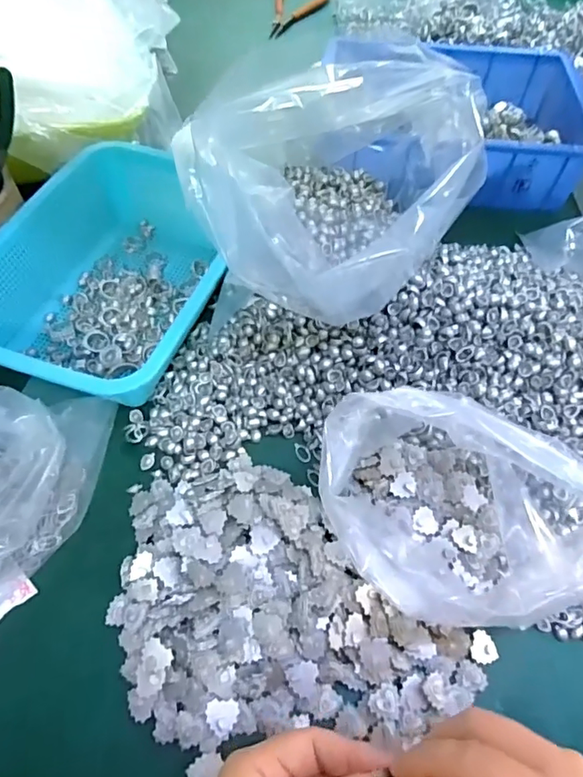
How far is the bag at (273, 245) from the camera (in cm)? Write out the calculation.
Edges: (174, 164), (487, 164)
Actual size: about 28.9 cm
Apparent size = 487 - 174 = 313 px
Focal length: about 510 px
Distance = focal length * actual size / apparent size = 510 * 28.9 / 313 = 47.1 cm
